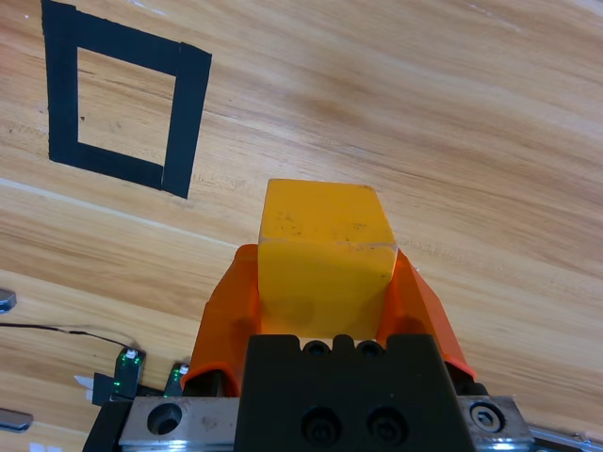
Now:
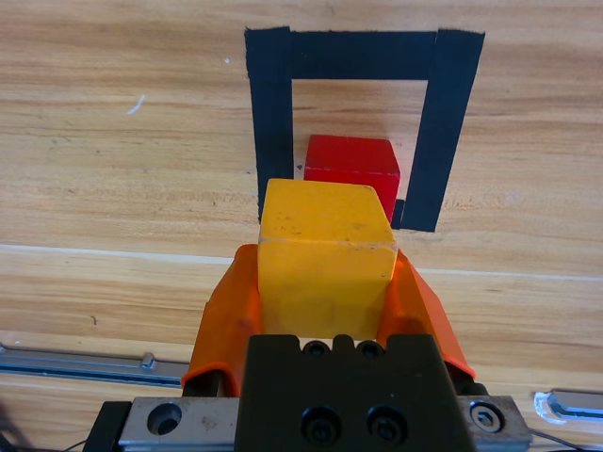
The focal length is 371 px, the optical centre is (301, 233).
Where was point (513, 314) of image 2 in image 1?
hidden
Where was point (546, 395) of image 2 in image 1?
hidden
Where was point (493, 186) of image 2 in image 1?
[227, 171]
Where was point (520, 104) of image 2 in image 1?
[240, 112]
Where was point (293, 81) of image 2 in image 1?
[78, 48]
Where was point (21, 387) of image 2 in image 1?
out of view
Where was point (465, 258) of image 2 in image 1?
[212, 227]
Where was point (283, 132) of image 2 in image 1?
[70, 86]
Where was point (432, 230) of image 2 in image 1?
[185, 197]
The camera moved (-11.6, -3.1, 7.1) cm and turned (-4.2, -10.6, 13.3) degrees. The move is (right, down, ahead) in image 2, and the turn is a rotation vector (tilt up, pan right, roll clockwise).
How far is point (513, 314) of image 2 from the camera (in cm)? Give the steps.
In image 1: hidden, so can't triangulate
Depth ≈ 24.4 cm
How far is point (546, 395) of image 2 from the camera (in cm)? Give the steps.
In image 1: hidden, so can't triangulate
Depth ≈ 28.9 cm
